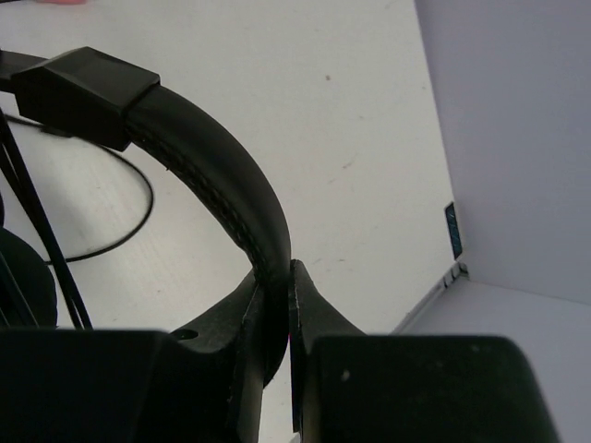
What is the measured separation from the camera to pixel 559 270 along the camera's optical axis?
1.912ft

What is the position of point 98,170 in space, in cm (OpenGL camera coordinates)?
(-16.6, 4.8, -30.3)

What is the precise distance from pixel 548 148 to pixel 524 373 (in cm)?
59.9

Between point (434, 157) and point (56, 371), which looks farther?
point (434, 157)

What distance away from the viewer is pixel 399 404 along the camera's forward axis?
0.105 feet

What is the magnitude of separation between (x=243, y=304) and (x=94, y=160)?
0.880 ft

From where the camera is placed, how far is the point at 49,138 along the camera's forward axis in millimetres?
280

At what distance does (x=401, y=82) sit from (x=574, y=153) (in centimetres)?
25.7

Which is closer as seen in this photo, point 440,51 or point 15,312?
point 15,312

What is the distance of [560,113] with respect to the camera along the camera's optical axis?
481 mm

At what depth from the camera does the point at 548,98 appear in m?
0.48

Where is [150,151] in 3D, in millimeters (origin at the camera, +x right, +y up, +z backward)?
(-35, 18, -87)

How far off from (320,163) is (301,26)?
16.0 centimetres

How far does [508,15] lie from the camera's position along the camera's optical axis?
470mm

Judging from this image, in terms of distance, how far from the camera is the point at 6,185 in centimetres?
26.6

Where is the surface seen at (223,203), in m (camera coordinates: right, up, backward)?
(-0.019, 0.006, -0.093)

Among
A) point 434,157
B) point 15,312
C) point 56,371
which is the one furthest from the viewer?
point 434,157

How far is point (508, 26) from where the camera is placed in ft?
1.56

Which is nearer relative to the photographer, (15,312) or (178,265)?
(15,312)

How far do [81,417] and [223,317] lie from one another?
5.5 centimetres

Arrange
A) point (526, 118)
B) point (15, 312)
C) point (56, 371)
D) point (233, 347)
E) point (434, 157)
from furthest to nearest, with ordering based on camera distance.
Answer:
point (434, 157) → point (526, 118) → point (15, 312) → point (233, 347) → point (56, 371)

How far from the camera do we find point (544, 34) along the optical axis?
0.45 meters

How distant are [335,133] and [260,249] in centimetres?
38.8
